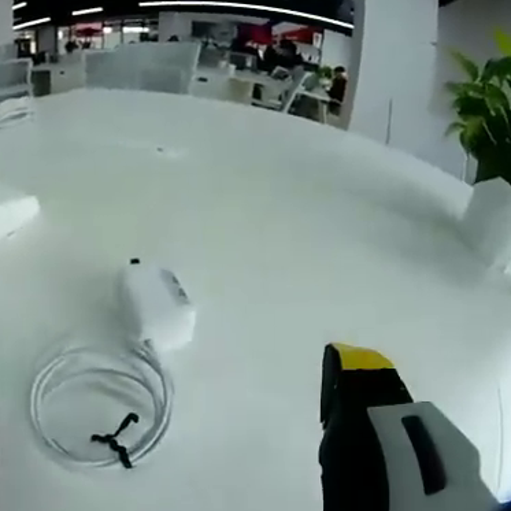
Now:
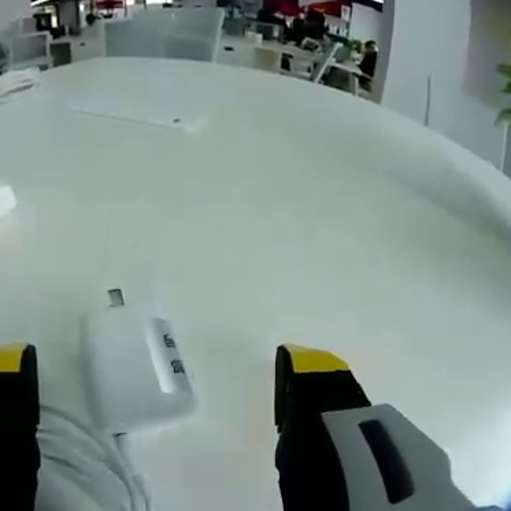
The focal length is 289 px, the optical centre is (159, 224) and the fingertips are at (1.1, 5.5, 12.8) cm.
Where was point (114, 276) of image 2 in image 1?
[132, 253]
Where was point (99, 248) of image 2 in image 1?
[114, 239]
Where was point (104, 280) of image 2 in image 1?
[125, 255]
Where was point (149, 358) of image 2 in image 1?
[164, 289]
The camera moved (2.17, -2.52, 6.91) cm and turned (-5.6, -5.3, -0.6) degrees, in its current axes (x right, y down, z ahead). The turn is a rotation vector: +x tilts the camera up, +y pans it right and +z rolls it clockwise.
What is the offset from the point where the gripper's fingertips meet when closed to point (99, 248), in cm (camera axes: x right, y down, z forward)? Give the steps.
Match in image 1: (114, 239)
Lens distortion: small
Corrected for the turn = (114, 239) rotated by (5.6, 5.3, 0.6) degrees = (141, 210)
Disparity in x = 141 - 99 = 42 px
Pixels from centre = 141 - 159 = -18 px
Depth = (focal length * move right - pixels from centre * move ahead) / disparity = (289 * 2.17 - (-18) * 6.91) / 42 = (627.13 - (-124.38)) / 42 = 751.51 / 42 = 17.9 cm
Right of the camera = (x - centre x) * depth / focal length = (99 - 159) * 17.9 / 289 = -3.7 cm
Down from the camera = (y - centre y) * depth / focal length = (248 - 224) * 17.9 / 289 = 1.5 cm
From the fingertips = (right, down, depth) - fingertips = (-3.7, 1.5, 17.9) - (1.1, 5.5, 12.8) = (-4.8, -4.0, 5.1) cm
Would the fingertips close on that exact spot? no
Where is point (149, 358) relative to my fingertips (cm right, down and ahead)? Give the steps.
Match in image 1: (164, 289)
Lens distortion: too large to triangulate
Depth: about 9.1 cm
Right of the camera: about -0.3 cm
Down from the camera: about 4.6 cm
From the fingertips = (right, down, depth) - fingertips = (-0.3, 4.6, 9.1) - (1.1, 5.5, 12.8) = (-1.4, -0.9, -3.7) cm
Would the fingertips close on that exact spot? maybe
